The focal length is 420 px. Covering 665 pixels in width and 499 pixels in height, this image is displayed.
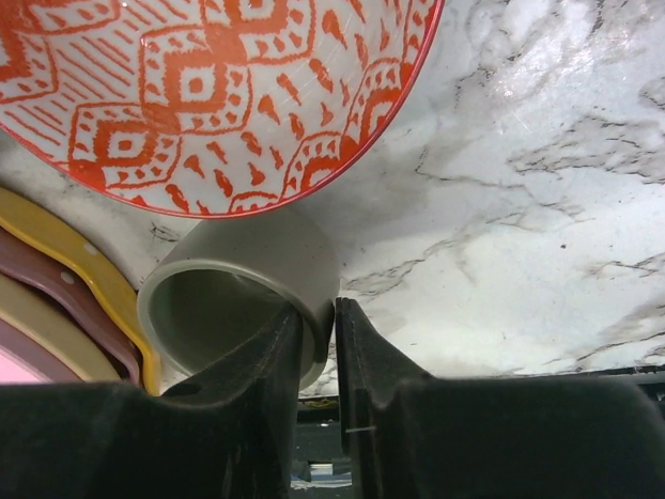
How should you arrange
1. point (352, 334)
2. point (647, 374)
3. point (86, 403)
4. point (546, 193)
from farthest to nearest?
point (647, 374) > point (546, 193) > point (352, 334) > point (86, 403)

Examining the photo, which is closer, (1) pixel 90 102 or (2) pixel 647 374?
(1) pixel 90 102

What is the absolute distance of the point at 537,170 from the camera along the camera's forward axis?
14.4 cm

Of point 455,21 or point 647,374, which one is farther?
point 647,374

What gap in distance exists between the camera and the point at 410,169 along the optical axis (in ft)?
0.500

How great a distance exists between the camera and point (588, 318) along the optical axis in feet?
0.579

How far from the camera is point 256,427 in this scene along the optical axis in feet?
0.237

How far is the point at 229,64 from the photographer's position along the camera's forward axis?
128mm

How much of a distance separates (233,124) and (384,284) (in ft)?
0.312

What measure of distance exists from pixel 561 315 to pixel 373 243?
0.288 ft

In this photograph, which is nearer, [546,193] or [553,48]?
[553,48]

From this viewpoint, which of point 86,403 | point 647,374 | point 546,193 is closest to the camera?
point 86,403

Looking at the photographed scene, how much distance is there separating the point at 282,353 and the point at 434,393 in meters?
0.071

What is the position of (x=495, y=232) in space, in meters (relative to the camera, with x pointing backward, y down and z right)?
(-0.161, -0.007, 0.063)

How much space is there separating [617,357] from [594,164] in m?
0.099

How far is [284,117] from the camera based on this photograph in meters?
0.122

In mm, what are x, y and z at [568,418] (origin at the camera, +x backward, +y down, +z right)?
(-31, 13, 18)

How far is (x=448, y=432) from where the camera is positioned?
1.20 inches

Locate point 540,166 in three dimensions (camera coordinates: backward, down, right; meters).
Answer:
(-0.143, -0.029, 0.072)

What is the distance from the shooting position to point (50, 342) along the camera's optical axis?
157 mm

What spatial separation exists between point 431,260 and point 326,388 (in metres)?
0.107

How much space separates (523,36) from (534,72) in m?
0.011

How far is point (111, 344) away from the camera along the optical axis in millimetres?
188
